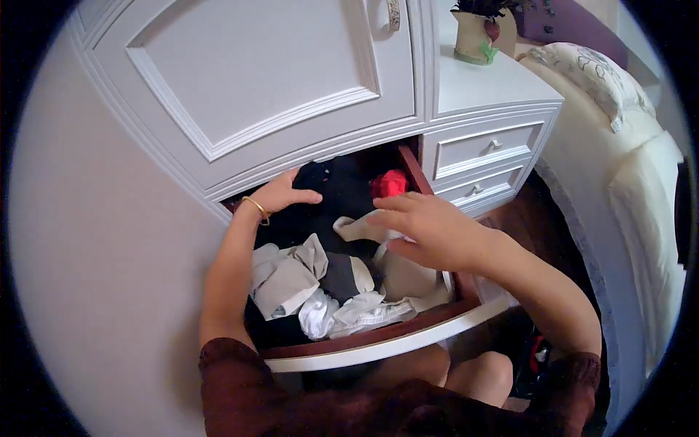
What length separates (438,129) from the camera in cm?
40.3

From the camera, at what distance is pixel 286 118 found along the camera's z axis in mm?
317

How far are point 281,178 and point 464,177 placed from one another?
0.502 meters

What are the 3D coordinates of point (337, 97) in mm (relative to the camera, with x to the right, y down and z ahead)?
(-20, -182, 316)

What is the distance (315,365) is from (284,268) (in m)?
0.172

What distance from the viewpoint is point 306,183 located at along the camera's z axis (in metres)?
0.380

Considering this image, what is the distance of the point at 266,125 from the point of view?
1.041 ft

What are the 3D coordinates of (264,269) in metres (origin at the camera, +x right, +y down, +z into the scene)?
(-0.148, 0.097, 0.360)

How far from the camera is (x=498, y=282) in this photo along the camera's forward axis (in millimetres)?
181

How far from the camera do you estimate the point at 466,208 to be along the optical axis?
2.541 feet

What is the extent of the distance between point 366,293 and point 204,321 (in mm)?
261

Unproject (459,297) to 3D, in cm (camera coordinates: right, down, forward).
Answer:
(18.0, 13.8, 32.0)

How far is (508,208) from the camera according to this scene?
82.0 cm

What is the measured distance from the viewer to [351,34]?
0.237m

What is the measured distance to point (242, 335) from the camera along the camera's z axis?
26.5 centimetres
